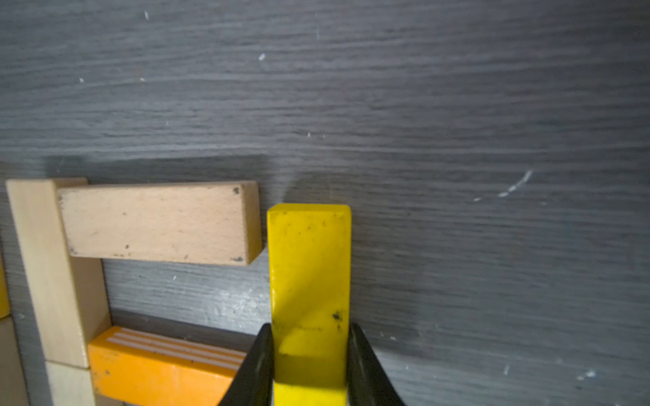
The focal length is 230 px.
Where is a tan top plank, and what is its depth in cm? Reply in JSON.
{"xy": [157, 223], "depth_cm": 9.2}
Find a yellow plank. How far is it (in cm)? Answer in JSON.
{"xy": [310, 273], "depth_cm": 7.9}
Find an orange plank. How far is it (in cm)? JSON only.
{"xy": [157, 365], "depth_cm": 10.7}
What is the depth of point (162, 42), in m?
0.095
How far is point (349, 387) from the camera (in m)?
0.085
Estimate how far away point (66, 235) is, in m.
0.102
